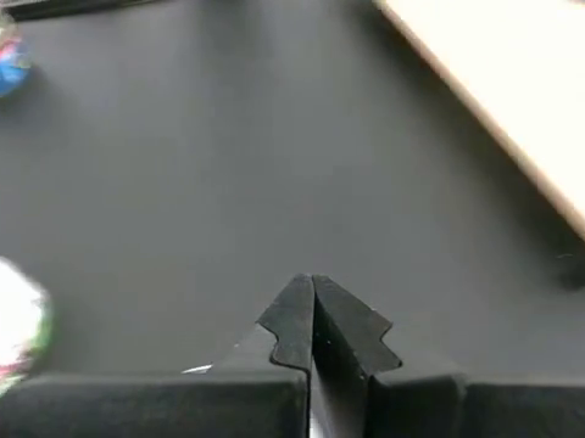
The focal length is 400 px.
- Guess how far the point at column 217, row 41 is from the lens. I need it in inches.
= 15.8
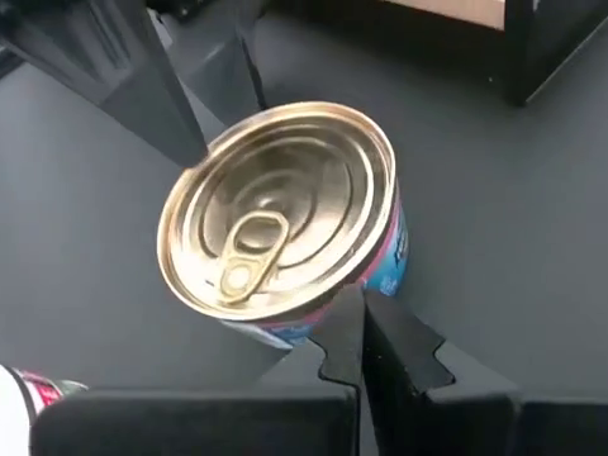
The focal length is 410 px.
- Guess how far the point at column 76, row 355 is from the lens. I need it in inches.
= 7.7
